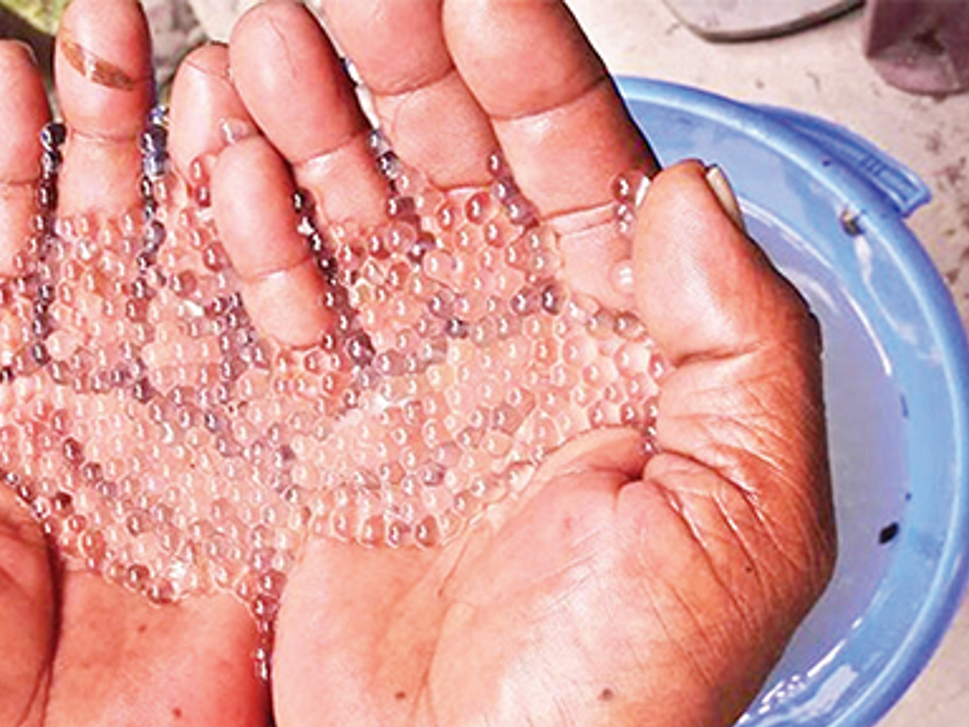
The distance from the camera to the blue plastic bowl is 1033 mm.
